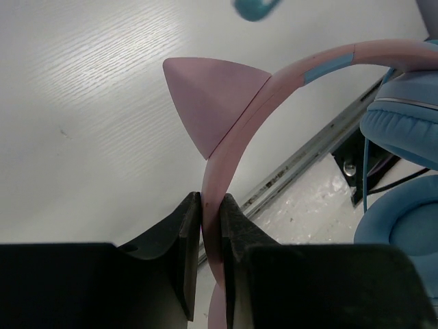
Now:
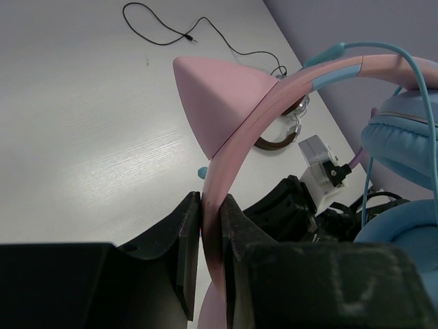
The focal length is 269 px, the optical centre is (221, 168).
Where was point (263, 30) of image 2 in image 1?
out of view
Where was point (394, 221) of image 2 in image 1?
moved
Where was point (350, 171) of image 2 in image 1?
moved
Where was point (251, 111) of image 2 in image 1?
moved
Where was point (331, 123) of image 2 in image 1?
out of view
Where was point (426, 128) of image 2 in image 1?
moved
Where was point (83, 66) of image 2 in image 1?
out of view
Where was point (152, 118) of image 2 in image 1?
out of view
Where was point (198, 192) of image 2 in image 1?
on the gripper
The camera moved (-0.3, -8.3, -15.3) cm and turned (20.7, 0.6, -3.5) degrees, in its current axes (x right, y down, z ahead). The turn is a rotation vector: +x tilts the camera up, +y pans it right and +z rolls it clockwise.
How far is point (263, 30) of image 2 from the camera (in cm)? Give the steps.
Same point in image 1: out of view, so can't triangulate
Estimated depth ≈ 75.9 cm
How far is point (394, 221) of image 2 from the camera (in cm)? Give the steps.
Same point in image 1: it moved, so can't triangulate
Estimated depth ≈ 17.4 cm
